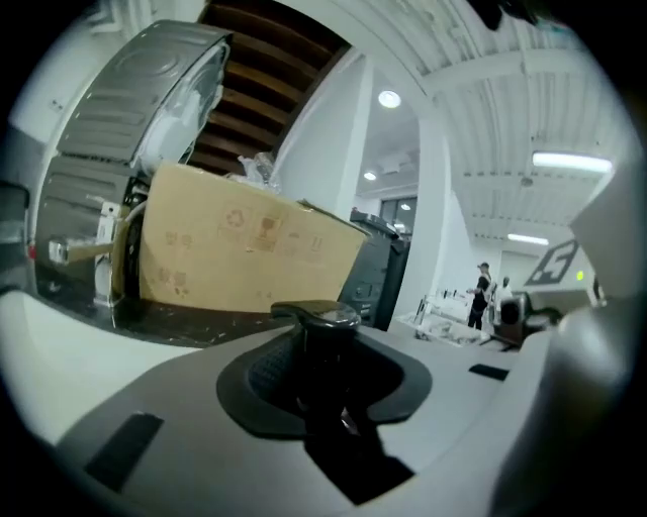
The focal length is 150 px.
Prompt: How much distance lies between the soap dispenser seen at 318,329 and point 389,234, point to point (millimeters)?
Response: Approx. 1133 mm.

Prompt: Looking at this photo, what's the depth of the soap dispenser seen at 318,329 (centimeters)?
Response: Approx. 8.4 cm.

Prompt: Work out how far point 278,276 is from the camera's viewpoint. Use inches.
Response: Approx. 12.9 in.

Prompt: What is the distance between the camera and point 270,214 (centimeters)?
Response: Approx. 28.2 cm.

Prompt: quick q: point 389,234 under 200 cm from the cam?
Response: Yes.

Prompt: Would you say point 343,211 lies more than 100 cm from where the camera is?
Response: No.

